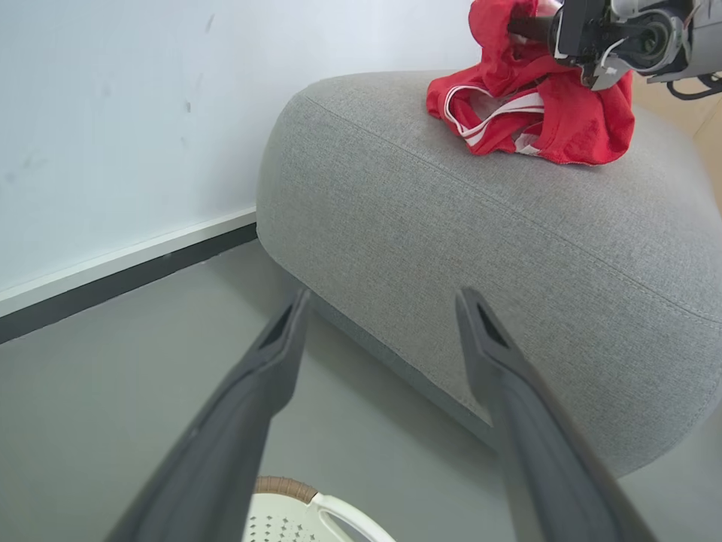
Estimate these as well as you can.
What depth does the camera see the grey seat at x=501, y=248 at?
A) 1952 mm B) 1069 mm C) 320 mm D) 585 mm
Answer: C) 320 mm
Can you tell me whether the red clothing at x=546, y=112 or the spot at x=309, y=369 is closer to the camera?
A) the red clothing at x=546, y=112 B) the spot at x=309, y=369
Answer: A) the red clothing at x=546, y=112
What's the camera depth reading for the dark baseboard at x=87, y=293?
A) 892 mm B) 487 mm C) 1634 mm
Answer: B) 487 mm
